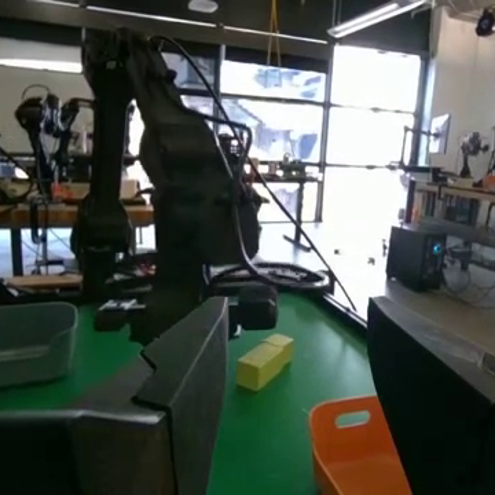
Prompt: how should the end effector move to reach the orange tray at 358,468, relative to itself
I need it in metres. Digits only. Positive means right and down and forward.
Response: +0.07, +0.25, +0.19

Prompt: pointing at the yellow block: required horizontal and vertical move
I need it in metres. Digits only. Use signs: + is right and down.
Response: -0.01, +0.25

Prompt: In gripper-forward terms, how far away is the yellow block from the tips? I need it in metres. Digits only.
Response: 0.33

